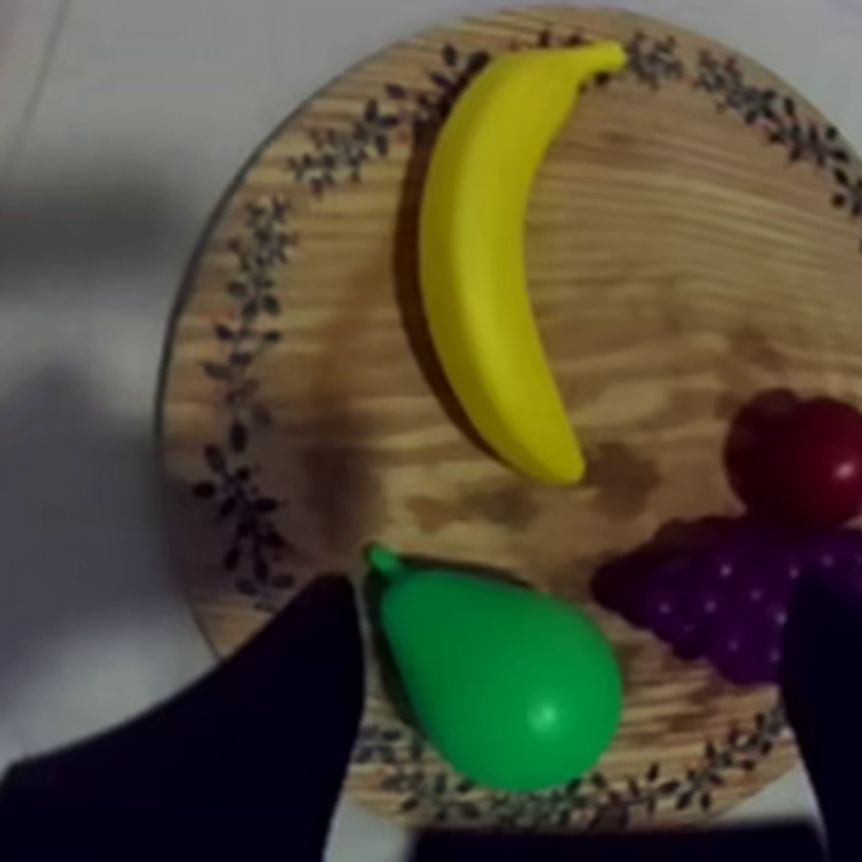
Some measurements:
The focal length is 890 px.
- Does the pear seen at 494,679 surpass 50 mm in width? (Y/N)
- Y
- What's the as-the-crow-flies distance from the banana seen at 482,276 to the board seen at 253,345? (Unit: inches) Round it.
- I'd say 3 in.
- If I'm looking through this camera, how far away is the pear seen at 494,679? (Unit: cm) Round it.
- Depth: 26 cm.
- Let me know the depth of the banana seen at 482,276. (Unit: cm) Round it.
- Its depth is about 27 cm.
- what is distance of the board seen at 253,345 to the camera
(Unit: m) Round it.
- Somewhere near 0.27 m.
